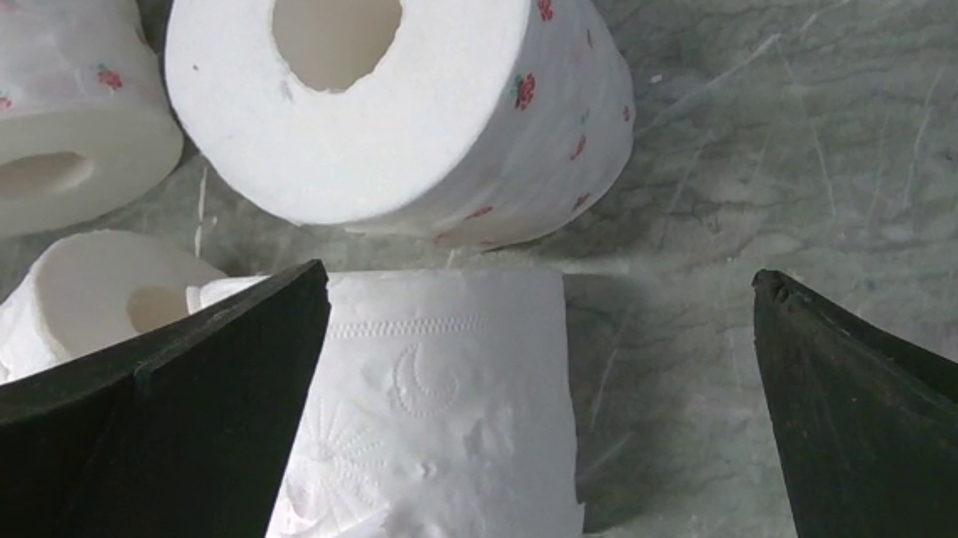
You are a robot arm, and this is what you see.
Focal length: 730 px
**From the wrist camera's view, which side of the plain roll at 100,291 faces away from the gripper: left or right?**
left

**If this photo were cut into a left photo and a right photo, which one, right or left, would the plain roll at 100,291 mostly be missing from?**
right

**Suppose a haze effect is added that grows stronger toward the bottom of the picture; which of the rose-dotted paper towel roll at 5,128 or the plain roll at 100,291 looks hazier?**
the plain roll

